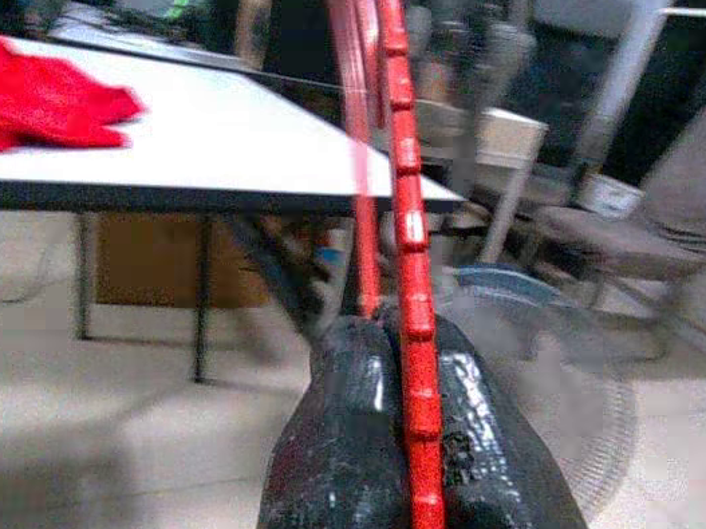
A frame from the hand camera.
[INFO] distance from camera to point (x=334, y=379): 0.07 m.
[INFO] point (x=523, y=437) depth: 0.06 m.
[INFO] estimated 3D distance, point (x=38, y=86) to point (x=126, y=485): 0.74 m.
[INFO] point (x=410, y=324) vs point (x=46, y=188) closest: Point (x=410, y=324).
